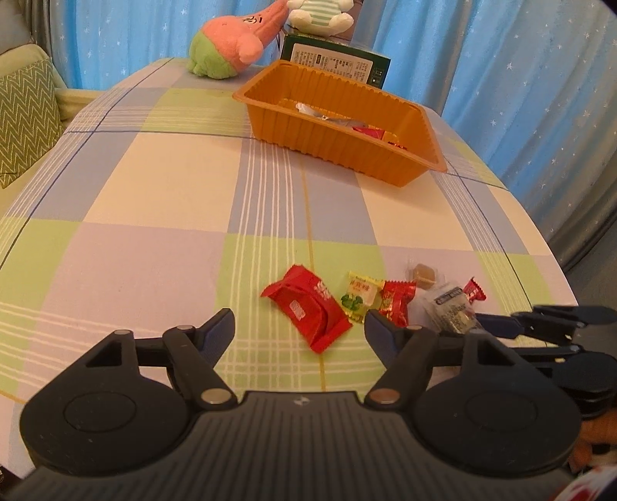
viewer distance to the large red snack packet at (x=309, y=308): 196 mm
depth of the dark green box at (x=335, y=61): 446 mm
deeper of the spot at (x=541, y=199) and the white plush at (x=319, y=14): the spot at (x=541, y=199)
real distance the dark green box at (x=335, y=61) to the large red snack packet at (x=309, y=308): 456 mm
the spot at (x=257, y=57)/the spot at (x=395, y=149) closer to camera: the spot at (x=395, y=149)
farthest of the spot at (x=391, y=245) and the spot at (x=89, y=323): the spot at (x=391, y=245)
camera-to-spot at (x=304, y=199) distance: 306 mm
